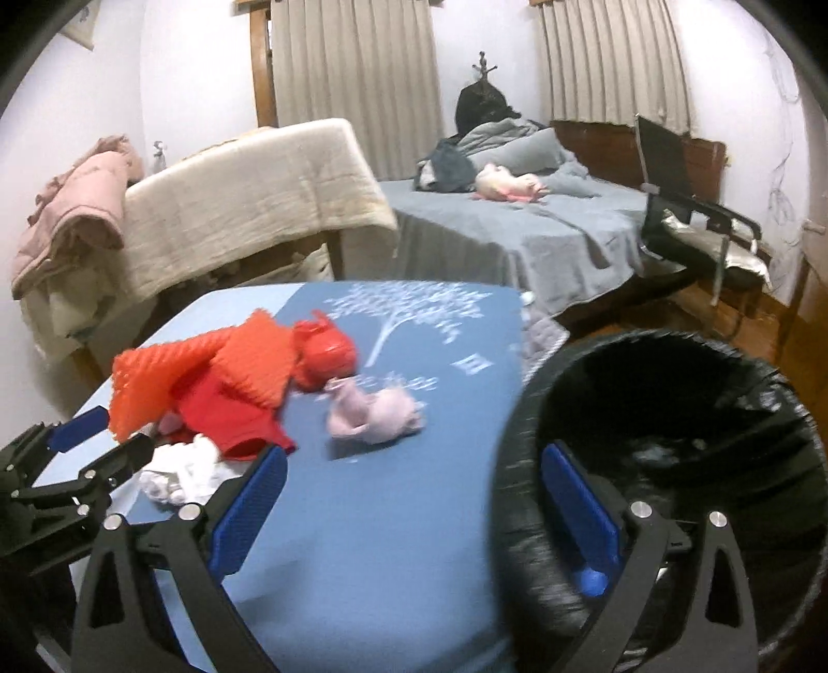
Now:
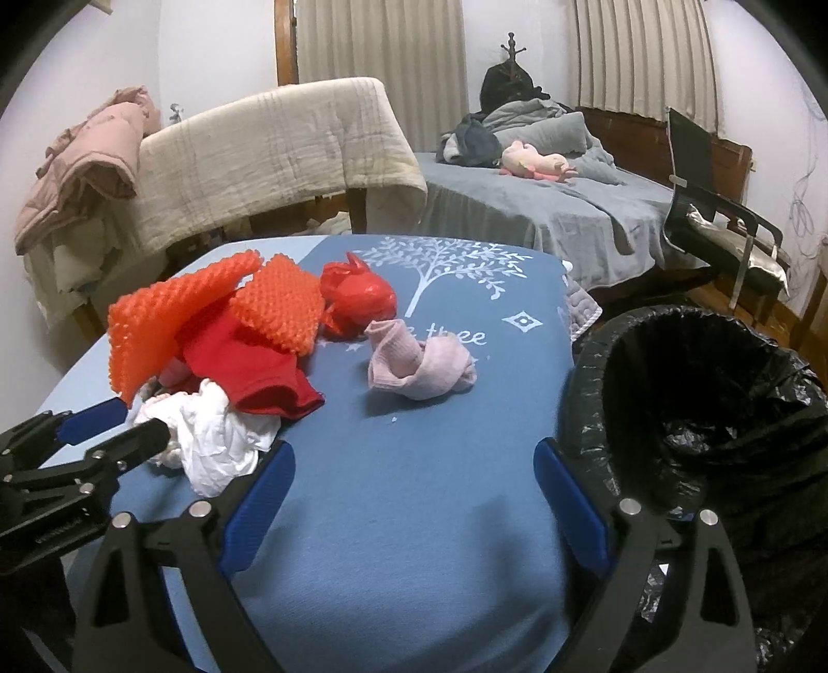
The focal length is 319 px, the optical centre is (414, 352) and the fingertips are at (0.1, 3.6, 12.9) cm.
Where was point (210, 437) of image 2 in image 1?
[206, 481]
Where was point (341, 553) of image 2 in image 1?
[315, 588]
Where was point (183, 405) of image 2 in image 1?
[183, 454]
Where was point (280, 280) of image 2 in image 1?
[255, 338]
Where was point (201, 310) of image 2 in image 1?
[189, 369]
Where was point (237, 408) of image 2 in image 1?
[226, 457]
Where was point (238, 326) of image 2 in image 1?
[220, 384]
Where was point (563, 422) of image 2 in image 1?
[499, 458]
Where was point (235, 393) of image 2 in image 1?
[223, 444]
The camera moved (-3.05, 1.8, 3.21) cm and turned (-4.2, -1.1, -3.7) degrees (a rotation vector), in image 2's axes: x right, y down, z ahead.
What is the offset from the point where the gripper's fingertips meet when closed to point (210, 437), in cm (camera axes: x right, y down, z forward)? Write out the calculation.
In image 1: (206, 481)
Lens distortion: too large to triangulate
Depth by eye ≈ 12.6 cm
Right of the camera ≈ -9.8 cm
Down from the camera ≈ 4.0 cm
From the fingertips = (right, down, depth) - fingertips = (-9.8, 4.0, 12.6) - (0.1, 3.6, 12.9) = (-9.9, 0.4, -0.3) cm
Is that point where the fingertips would close? no
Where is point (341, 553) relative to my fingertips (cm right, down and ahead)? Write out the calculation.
In image 1: (315, 588)
Lens distortion: too large to triangulate
Depth by eye ≈ 12.3 cm
Right of the camera ≈ -3.3 cm
Down from the camera ≈ 9.2 cm
From the fingertips = (right, down, depth) - fingertips = (-3.3, 9.2, 12.3) - (0.1, 3.6, 12.9) = (-3.4, 5.6, -0.6) cm
Is that point where the fingertips would close? no
